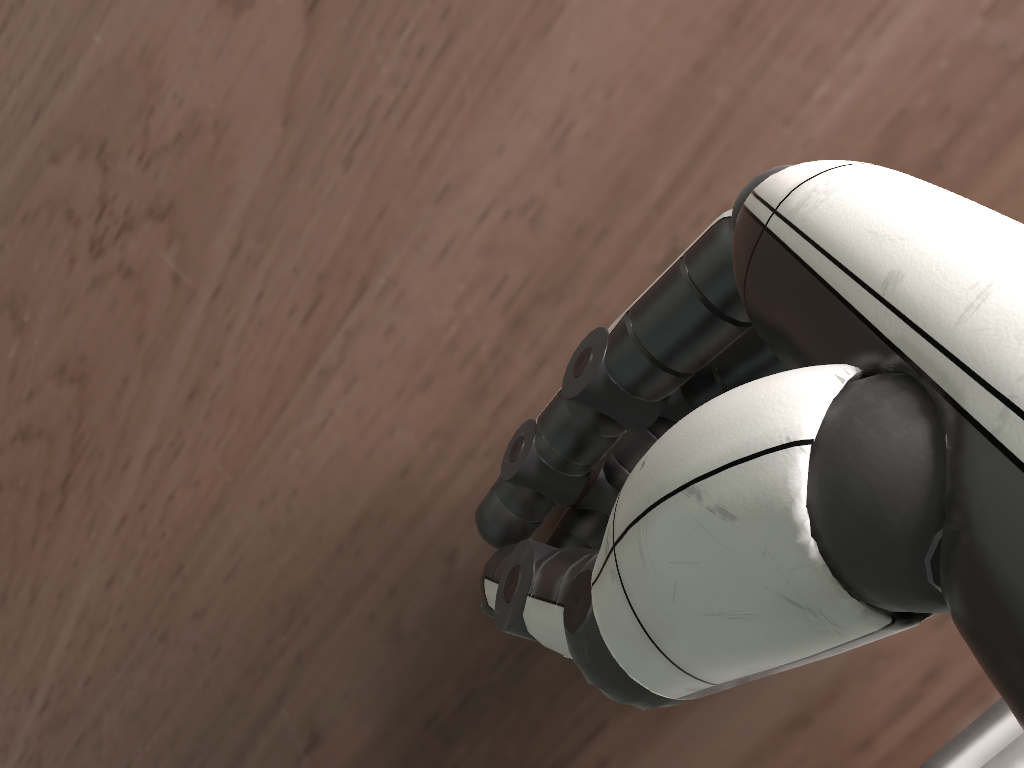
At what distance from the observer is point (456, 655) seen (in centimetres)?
28.4

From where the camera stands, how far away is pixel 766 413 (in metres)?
0.106

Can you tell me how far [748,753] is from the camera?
0.248 metres

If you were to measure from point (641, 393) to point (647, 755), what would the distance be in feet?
0.453

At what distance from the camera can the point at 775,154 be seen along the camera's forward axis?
0.768 feet

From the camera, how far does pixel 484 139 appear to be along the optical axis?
0.876ft

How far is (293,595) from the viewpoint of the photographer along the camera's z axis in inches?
12.12

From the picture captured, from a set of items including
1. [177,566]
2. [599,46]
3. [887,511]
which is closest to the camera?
[887,511]

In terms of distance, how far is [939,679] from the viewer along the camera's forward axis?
22.7 centimetres

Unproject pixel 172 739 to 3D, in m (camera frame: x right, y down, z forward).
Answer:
(-0.148, 0.154, 0.336)

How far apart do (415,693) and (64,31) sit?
313 mm

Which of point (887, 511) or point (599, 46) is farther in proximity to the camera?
point (599, 46)

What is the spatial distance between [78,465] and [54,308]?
71mm

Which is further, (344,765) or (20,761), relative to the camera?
(20,761)

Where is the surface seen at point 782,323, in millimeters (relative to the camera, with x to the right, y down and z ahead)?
(46, -10, 132)

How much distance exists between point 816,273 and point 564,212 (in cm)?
14.4

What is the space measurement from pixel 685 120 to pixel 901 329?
0.525 ft

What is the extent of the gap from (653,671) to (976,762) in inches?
6.13

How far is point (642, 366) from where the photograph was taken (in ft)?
0.632

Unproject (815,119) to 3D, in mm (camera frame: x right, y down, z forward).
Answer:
(90, -79, 230)

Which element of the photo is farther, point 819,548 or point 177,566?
point 177,566

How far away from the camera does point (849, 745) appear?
0.779 ft

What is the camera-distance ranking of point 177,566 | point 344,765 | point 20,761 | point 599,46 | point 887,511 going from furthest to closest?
point 20,761
point 177,566
point 344,765
point 599,46
point 887,511
